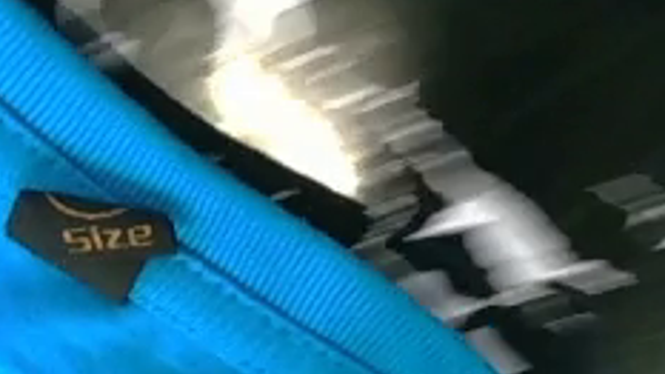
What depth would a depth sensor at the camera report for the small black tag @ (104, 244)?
About 0.126 m.

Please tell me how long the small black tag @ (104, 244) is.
About 0.016 m.

